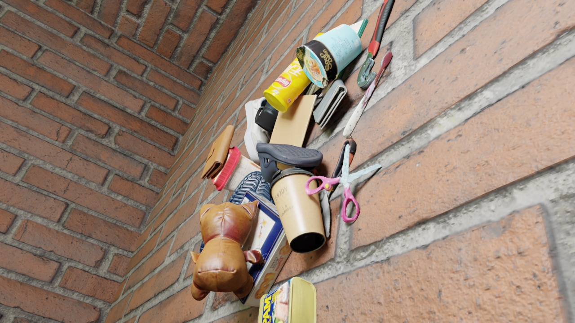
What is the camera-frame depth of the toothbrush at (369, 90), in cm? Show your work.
Opposite edges: (389, 51), (345, 138)
Real size parallel to the image plane ≈ 19.0 cm
Size in pixels = √((389 - 345)² + (138 - 51)²) = 97 px
Focal length ≈ 410 px
Distance from the camera = focal length · real size / size in pixels = 410 · 19.0 / 97 = 80.3 cm
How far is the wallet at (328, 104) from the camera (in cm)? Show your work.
Opposite edges: (343, 82), (316, 123)
Real size parallel to the image plane ≈ 10.8 cm
Size in pixels = √((343 - 316)² + (123 - 82)²) = 49 px
Distance from the camera = focal length · real size / size in pixels = 410 · 10.8 / 49 = 90.4 cm
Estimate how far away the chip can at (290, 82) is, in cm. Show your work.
Opposite edges: (303, 70), (271, 105)
Real size parallel to the image plane ≈ 11.7 cm
Size in pixels = √((303 - 271)² + (105 - 70)²) = 47 px
Distance from the camera = focal length · real size / size in pixels = 410 · 11.7 / 47 = 102.1 cm
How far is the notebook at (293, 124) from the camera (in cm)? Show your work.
Opposite edges: (315, 95), (269, 143)
Real size parallel to the image plane ≈ 16.4 cm
Size in pixels = √((315 - 269)² + (143 - 95)²) = 66 px
Distance from the camera = focal length · real size / size in pixels = 410 · 16.4 / 66 = 101.9 cm
